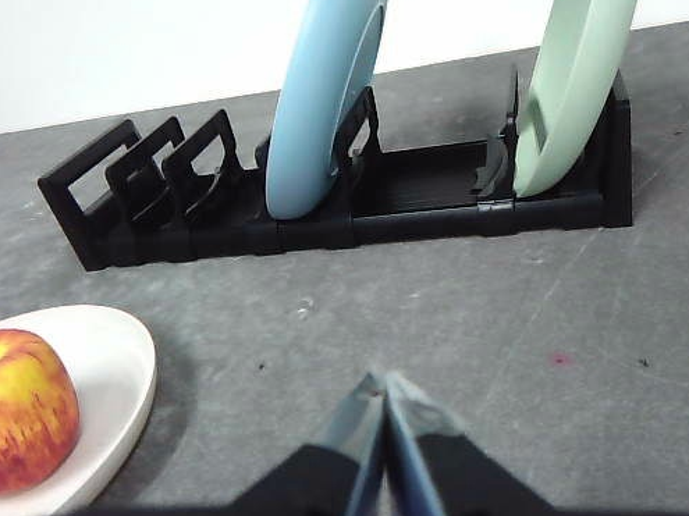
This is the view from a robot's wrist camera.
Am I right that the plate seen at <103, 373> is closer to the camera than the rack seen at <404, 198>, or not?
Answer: yes
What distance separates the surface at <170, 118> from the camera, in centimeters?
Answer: 52.1 centimeters
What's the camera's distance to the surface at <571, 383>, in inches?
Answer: 11.0 inches
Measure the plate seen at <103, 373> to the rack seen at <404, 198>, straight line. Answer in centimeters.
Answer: 23.1 centimeters
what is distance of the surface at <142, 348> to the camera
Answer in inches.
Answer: 13.8 inches
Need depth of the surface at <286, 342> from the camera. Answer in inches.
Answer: 14.2 inches
